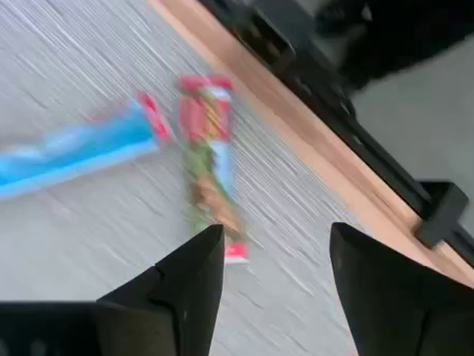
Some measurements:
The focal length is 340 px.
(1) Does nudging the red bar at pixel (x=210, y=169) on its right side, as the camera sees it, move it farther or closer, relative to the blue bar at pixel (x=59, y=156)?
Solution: closer
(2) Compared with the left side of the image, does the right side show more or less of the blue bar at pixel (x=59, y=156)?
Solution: less
